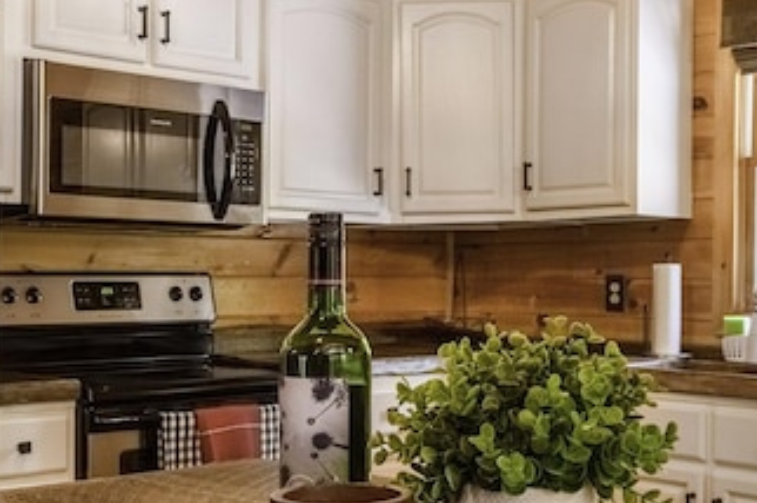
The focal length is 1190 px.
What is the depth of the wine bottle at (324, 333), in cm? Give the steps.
Edges: (325, 212), (325, 483)
Real size ≈ 25.3 cm
Size in pixels = 483 - 212 = 271 px
Depth = focal length · real size / size in pixels = 1190 · 25.3 / 271 = 111.1 cm
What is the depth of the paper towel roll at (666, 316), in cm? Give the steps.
Edges: (666, 261), (666, 360)
Real size ≈ 31.3 cm
Size in pixels = 360 - 261 = 99 px
Depth = focal length · real size / size in pixels = 1190 · 31.3 / 99 = 376.2 cm
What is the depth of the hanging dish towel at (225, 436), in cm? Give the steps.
Edges: (155, 441), (280, 429)
Real size ≈ 31.9 cm
Size in pixels = √((280 - 155)² + (441 - 429)²) = 126 px
Depth = focal length · real size / size in pixels = 1190 · 31.9 / 126 = 301.3 cm
